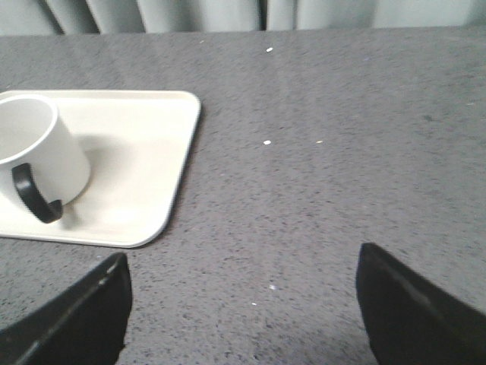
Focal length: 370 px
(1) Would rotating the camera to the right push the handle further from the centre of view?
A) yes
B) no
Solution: A)
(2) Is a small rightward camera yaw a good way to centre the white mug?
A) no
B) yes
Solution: A)
